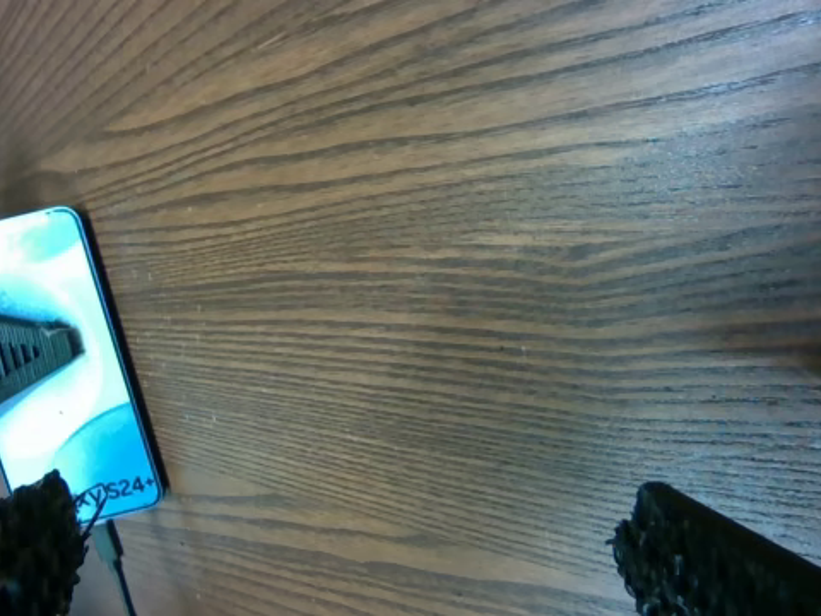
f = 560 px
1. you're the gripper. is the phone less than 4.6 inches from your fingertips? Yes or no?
no
